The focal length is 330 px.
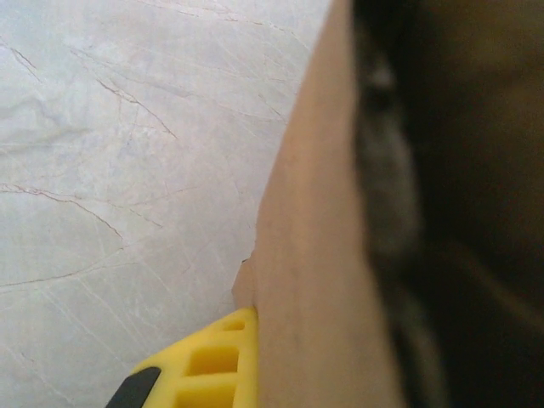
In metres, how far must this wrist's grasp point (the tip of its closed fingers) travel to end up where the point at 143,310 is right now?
0.066

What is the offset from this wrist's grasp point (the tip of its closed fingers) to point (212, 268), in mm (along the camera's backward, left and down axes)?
(-52, 24, -8)

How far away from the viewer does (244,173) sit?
16.4 cm

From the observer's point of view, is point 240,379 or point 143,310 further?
point 143,310

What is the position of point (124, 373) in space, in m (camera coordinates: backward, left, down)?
(-0.125, 0.054, 0.064)

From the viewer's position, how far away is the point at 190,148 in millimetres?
164

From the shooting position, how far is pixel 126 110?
0.166 metres

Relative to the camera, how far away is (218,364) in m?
0.072

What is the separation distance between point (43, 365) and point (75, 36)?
0.161m

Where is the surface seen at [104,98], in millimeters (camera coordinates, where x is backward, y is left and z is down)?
(-167, 81, -54)

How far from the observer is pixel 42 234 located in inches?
5.46

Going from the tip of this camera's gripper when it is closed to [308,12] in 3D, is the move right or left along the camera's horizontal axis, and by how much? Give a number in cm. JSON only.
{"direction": "right", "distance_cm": 2.5}

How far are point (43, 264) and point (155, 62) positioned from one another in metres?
0.115

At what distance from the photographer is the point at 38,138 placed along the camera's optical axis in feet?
0.504

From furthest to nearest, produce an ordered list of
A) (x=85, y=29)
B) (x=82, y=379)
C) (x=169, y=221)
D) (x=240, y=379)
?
(x=85, y=29) → (x=169, y=221) → (x=82, y=379) → (x=240, y=379)

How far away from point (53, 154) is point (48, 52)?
0.061 m

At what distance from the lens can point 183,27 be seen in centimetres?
19.1

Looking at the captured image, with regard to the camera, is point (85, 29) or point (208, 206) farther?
point (85, 29)

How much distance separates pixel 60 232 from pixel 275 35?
0.522 feet

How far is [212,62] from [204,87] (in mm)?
18

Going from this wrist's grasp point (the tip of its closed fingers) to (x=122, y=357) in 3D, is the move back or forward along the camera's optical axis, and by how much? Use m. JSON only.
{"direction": "forward", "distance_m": 0.034}

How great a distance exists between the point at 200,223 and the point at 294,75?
103 millimetres

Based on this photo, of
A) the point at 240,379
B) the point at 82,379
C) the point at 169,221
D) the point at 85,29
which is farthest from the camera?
the point at 85,29

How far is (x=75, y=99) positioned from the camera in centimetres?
16.4

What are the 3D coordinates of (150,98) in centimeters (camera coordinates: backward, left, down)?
(-17.1, 6.0, -5.5)

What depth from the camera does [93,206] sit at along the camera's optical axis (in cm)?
14.6
